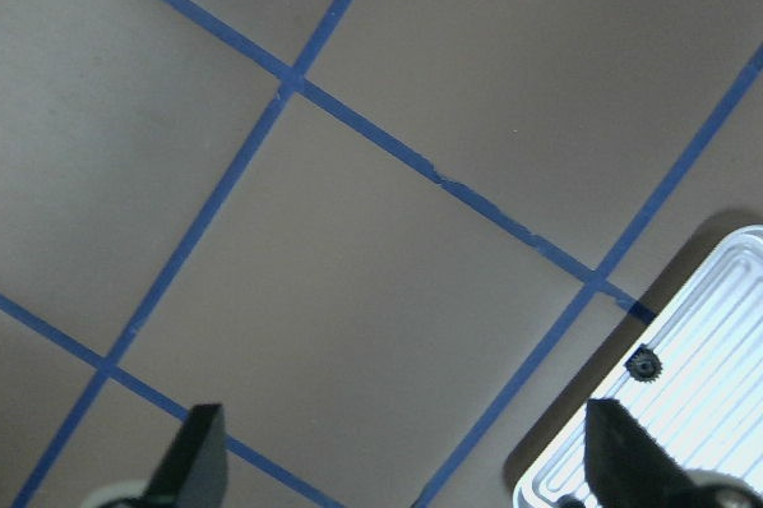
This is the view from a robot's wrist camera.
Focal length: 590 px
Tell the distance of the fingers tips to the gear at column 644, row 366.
about 30 centimeters
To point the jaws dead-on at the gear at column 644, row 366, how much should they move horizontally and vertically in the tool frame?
right: 18 centimeters, then down: 8 centimeters
